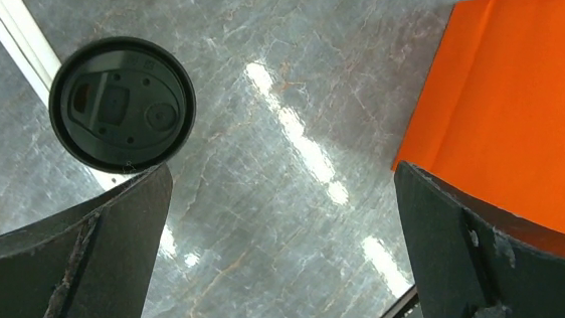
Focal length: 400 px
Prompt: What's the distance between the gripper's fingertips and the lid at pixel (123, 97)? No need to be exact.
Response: 6 in

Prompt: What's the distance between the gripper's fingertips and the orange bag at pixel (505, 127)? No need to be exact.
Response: 10 in

